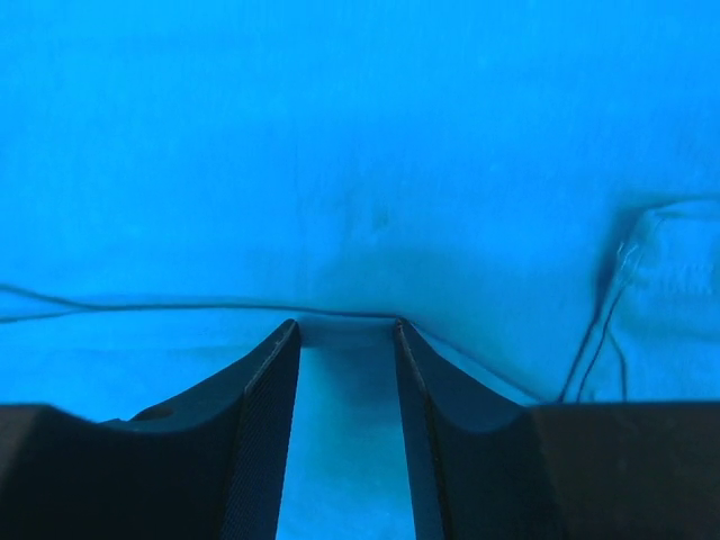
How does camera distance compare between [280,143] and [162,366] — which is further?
[162,366]

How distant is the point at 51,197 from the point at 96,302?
45 millimetres

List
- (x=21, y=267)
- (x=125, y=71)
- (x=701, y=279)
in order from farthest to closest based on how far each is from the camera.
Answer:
(x=21, y=267) → (x=125, y=71) → (x=701, y=279)

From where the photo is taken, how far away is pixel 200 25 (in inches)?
5.87

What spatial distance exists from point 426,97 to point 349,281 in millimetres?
64

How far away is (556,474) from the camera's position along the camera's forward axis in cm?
3.4

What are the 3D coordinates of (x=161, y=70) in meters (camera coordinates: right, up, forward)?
(-0.072, 0.072, 0.155)

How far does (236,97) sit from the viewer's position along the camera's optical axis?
0.491 feet

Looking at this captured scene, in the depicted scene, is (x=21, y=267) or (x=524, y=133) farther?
(x=21, y=267)

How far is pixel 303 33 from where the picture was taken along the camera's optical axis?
14.1 cm

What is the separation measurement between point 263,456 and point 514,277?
0.089 meters

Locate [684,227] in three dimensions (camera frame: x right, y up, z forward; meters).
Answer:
(0.092, 0.013, 0.125)

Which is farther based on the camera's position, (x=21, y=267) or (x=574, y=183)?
(x=21, y=267)

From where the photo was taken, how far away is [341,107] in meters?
0.142

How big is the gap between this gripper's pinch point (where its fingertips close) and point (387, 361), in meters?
0.019

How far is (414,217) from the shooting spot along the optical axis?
14.1 centimetres

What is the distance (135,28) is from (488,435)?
17.8 cm

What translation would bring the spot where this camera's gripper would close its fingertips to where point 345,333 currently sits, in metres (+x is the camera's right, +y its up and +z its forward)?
(0.000, -0.002, 0.004)

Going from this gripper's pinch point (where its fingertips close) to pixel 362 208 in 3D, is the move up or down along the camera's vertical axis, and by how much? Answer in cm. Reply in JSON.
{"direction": "up", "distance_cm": 4.0}

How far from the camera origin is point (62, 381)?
0.624ft

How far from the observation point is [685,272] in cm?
12.7

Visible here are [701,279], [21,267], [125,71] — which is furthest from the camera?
[21,267]

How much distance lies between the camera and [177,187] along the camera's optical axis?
0.525 ft

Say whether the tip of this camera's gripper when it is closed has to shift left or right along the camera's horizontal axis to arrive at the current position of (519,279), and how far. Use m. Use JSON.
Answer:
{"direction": "right", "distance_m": 0.055}

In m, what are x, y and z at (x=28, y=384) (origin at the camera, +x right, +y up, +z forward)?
(-0.150, -0.050, 0.196)

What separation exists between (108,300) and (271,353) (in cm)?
10.1

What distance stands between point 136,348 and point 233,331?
45 millimetres
